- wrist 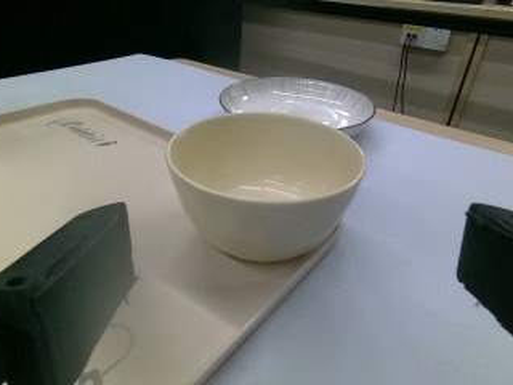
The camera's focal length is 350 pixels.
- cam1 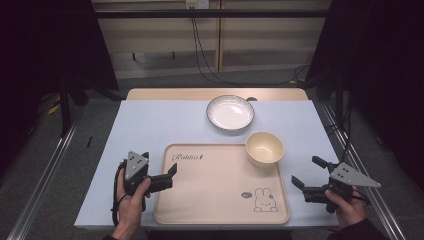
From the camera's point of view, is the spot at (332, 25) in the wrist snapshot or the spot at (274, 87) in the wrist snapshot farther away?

the spot at (332, 25) in the wrist snapshot

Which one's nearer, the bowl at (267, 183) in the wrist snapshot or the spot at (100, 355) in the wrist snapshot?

the spot at (100, 355) in the wrist snapshot

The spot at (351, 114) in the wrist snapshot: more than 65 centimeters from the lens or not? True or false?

false

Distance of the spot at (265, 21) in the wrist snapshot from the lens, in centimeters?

175.6 centimeters

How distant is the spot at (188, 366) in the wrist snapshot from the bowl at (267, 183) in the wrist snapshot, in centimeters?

16.0 centimeters

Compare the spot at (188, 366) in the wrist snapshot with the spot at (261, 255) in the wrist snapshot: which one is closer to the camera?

the spot at (188, 366) in the wrist snapshot

